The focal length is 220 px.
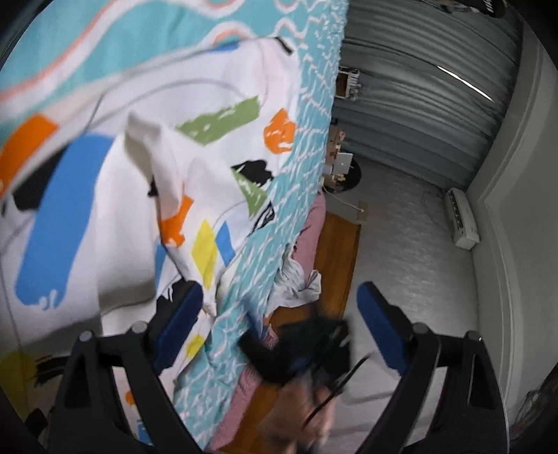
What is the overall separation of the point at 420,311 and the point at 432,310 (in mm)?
132

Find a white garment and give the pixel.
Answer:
(146,210)

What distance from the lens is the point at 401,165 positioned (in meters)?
2.095

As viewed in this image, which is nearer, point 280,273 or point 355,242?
point 280,273

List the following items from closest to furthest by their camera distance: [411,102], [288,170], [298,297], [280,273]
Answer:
[288,170], [280,273], [298,297], [411,102]

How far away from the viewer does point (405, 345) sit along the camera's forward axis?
6.6 centimetres

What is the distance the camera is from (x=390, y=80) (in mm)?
1474

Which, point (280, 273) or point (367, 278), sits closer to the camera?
point (280, 273)

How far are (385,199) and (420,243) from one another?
561mm

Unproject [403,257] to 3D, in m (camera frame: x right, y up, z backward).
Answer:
(1.023, -0.234, -1.530)

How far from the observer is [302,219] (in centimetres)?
100.7

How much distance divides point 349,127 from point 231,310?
7.370 ft

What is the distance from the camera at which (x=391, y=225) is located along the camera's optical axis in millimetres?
1717

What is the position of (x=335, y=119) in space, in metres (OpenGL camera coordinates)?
(0.611, 1.177, -2.034)

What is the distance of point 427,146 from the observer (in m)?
1.786

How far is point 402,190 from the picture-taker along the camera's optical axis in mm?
2002

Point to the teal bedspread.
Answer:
(307,140)

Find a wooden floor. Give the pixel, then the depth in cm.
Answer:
[342, 251], 150.3 cm

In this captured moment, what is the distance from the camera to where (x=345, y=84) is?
5.313 ft

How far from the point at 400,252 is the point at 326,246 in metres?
0.664
